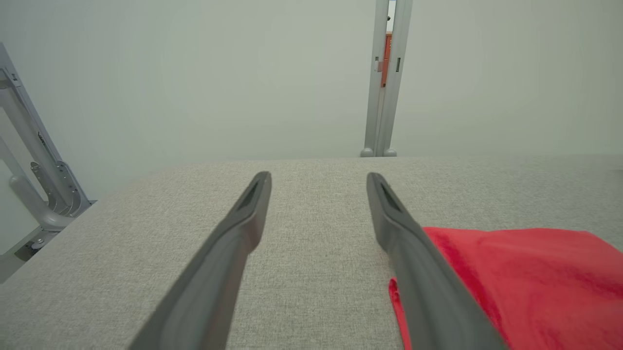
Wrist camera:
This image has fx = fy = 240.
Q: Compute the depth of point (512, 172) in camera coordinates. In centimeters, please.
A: Roughly 35.9 centimeters.
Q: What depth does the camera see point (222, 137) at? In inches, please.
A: I'd estimate 28.5 inches.
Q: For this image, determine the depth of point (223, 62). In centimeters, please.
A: The depth is 61.9 centimeters.
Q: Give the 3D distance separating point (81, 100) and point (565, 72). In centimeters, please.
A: My estimate is 136.2 centimeters.
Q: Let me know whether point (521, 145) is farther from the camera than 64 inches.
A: no
